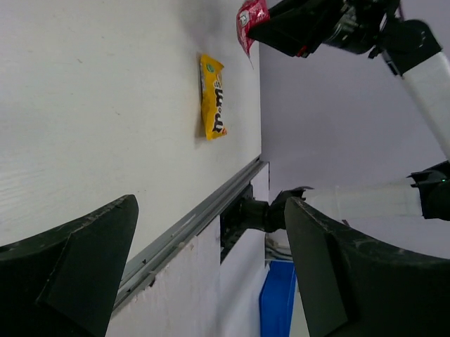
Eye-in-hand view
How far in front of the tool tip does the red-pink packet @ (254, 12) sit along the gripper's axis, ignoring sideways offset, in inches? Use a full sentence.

The approach depth from the fingertips to the red-pink packet @ (254, 12) is about 12.8 inches.

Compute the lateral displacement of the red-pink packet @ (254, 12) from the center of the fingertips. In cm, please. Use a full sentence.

Centering the tool tip on the red-pink packet @ (254, 12) calls for a sideways translation of 5.0 centimeters right.

